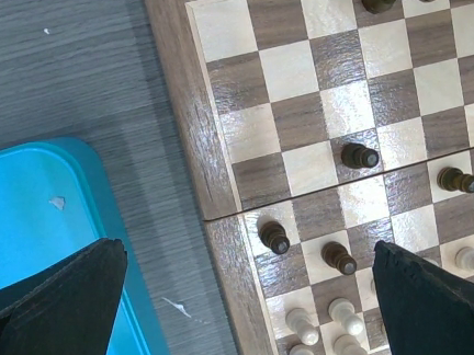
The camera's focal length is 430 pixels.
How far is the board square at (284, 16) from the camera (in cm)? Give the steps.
Actual size ~ 2.9 cm
Edges: (252, 23), (302, 13)
Size in the image = sqrt((302 - 252)**2 + (23 - 13)**2) = 51 px
Depth = focal length * actual size / size in the image = 430 * 2.9 / 51 = 24.5 cm
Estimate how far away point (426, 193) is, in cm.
27.7
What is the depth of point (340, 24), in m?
0.25
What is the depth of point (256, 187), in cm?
25.6
